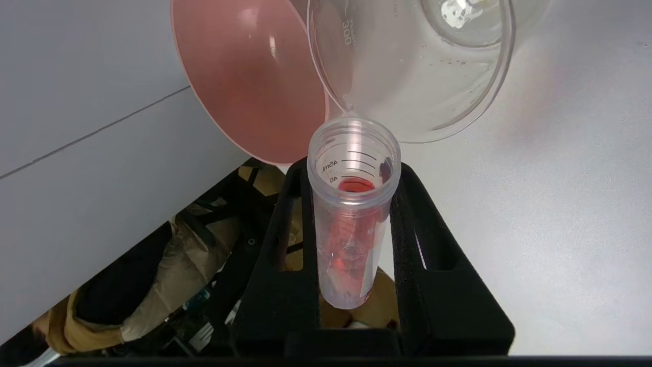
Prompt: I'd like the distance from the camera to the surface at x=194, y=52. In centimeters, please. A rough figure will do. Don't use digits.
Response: Twenty-seven centimetres.

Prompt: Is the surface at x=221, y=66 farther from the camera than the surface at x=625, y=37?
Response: Yes.

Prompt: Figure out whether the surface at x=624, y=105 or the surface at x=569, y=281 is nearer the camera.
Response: The surface at x=624, y=105.

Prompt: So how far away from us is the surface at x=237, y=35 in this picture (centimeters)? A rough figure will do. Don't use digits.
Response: Twenty-eight centimetres.

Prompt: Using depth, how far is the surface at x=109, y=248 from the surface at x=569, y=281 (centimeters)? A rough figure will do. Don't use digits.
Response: Sixty-six centimetres.

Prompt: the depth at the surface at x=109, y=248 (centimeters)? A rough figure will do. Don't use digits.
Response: Fifty-eight centimetres.

